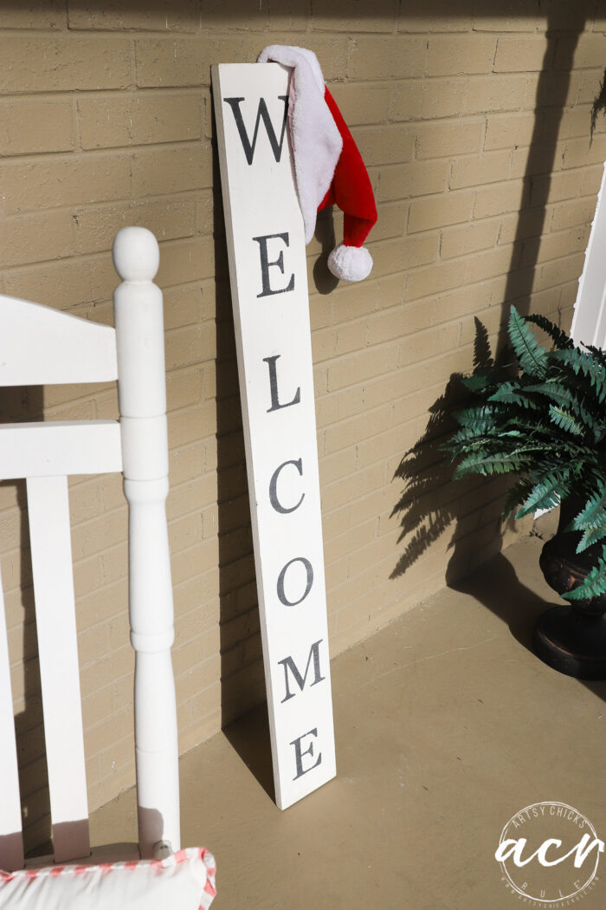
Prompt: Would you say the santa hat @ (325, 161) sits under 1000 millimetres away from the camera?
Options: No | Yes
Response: No

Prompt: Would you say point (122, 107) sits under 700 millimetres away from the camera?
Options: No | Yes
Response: No

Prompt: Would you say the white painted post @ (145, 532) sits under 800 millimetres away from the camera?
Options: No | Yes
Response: No

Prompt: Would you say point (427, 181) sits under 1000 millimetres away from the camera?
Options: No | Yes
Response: No

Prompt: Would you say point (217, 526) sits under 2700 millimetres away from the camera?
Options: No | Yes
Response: Yes

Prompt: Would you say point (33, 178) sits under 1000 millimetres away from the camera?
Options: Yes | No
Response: No

